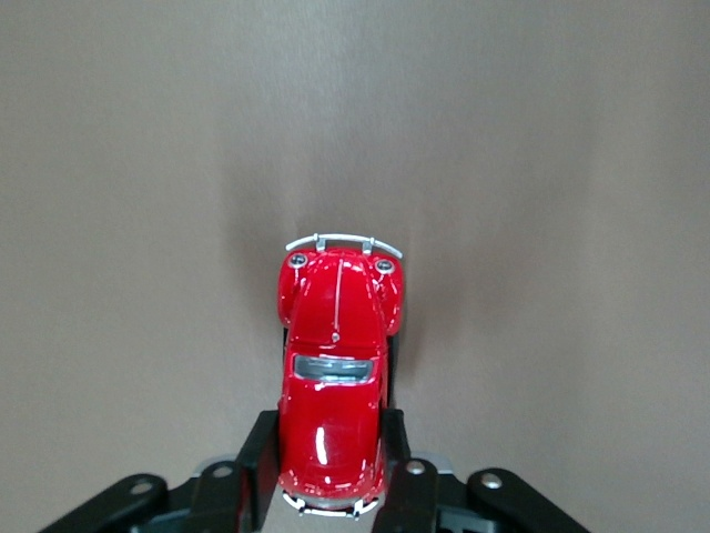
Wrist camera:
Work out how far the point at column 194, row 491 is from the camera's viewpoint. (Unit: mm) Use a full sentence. The distance from the camera to the point at column 194, row 491 is 115 millimeters.
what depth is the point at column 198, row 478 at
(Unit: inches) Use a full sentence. Along the camera's viewing axis, the point at column 198, row 478 is 4.8 inches out.
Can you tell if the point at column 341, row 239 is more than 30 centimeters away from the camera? No
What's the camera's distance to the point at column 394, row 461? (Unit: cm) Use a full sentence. The point at column 394, row 461 is at a depth of 12.4 centimeters.
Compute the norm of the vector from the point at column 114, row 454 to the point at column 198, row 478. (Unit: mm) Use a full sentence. The estimated distance from the point at column 198, row 478 to the point at column 114, row 454 is 92 millimeters.
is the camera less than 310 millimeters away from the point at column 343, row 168 Yes
